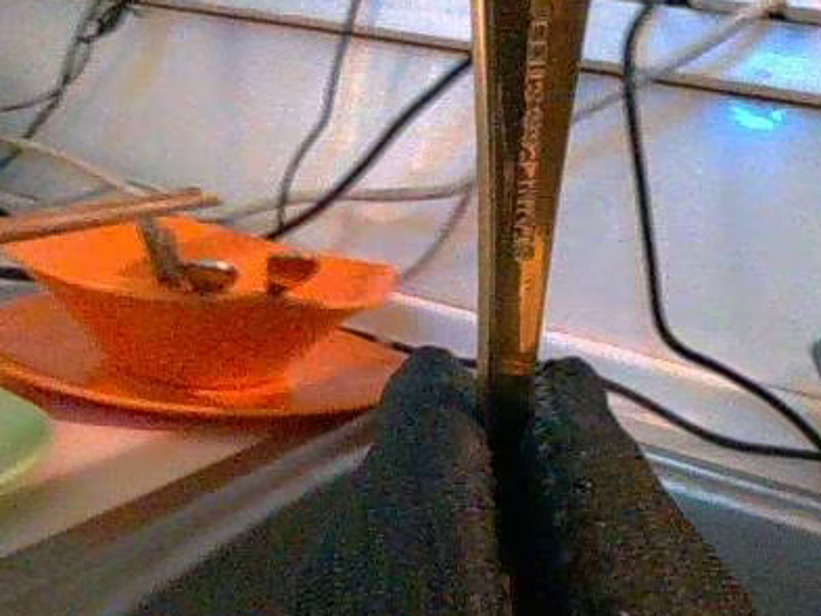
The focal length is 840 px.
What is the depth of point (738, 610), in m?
0.063
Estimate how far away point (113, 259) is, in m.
0.451
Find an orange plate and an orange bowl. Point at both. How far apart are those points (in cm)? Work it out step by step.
Orange plate: at (28, 341), depth ≈ 40.1 cm
Orange bowl: at (228, 341), depth ≈ 37.7 cm
Offset across the image ≈ 10.2 cm
Depth offset = 40.1 - 37.7 = 2.4 cm
Total distance = √(offset across the image² + depth offset²) = √(10.2² + 2.4²) = 10.5 cm
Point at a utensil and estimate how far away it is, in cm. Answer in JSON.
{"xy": [92, 216], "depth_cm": 29.0}
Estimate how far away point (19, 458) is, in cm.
26.5
